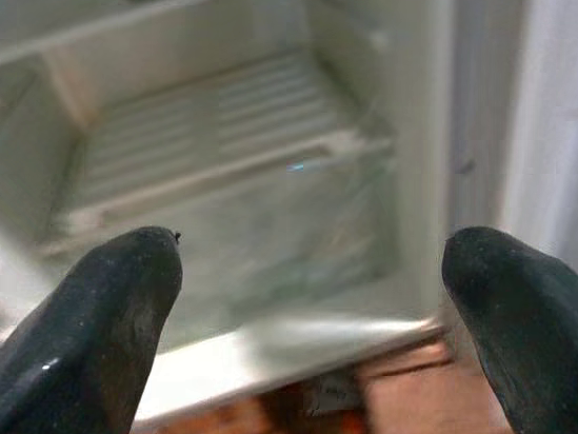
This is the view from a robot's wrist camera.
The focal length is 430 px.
- depth order the spot at pixel (214, 340) vs the spot at pixel (28, 328) - farther: spot at pixel (214, 340)
- depth to the spot at pixel (380, 210) (metres): 0.523
- lens-to-spot at pixel (362, 194) distance (metres): 0.499
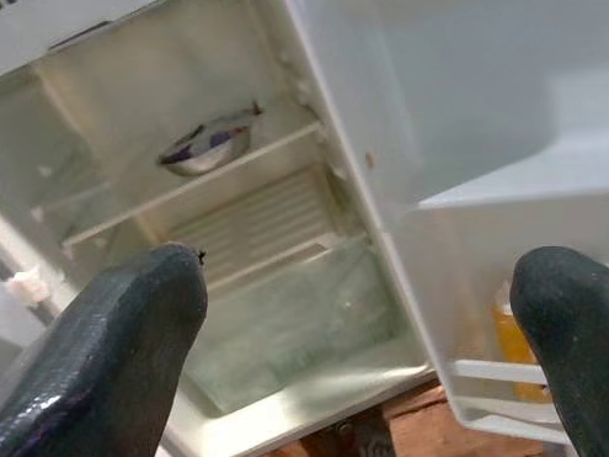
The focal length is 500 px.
- depth order the spot at pixel (489, 409) vs the spot at pixel (217, 113) - farther: spot at pixel (217, 113)
- depth to the spot at pixel (159, 125) (metres): 0.877
- lens-to-spot at pixel (202, 430) distance (metres): 0.829
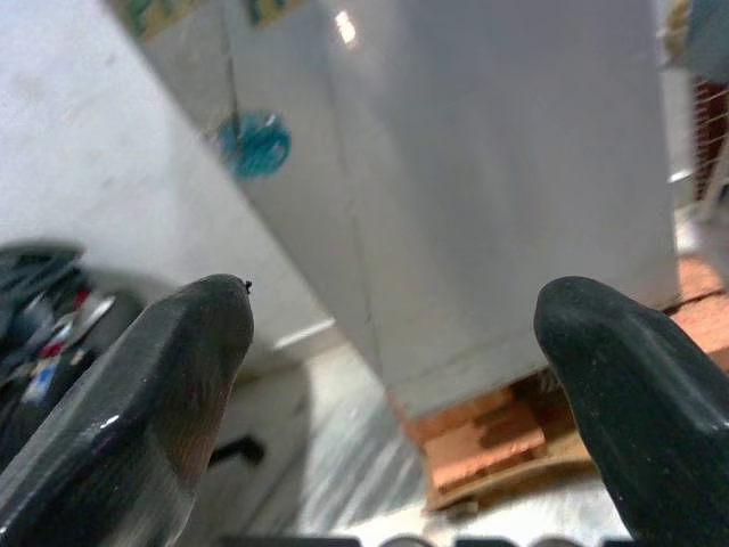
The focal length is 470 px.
- depth order the spot at pixel (560, 512) vs the spot at pixel (105, 298) - farther: spot at pixel (105, 298)
- depth to the spot at pixel (352, 456) (metres): 1.029
- lens-to-spot at pixel (174, 351) distance (metres): 0.067
